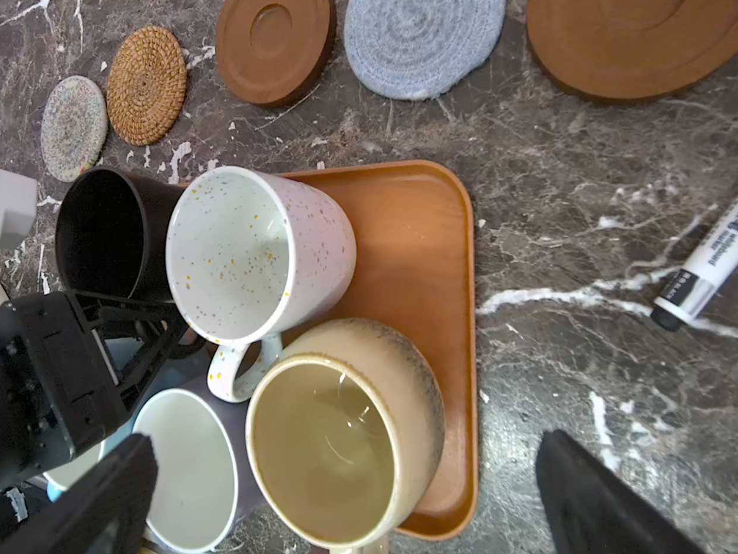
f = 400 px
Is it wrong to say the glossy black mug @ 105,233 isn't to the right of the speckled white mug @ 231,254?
No

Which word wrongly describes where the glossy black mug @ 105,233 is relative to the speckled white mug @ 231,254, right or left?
Right

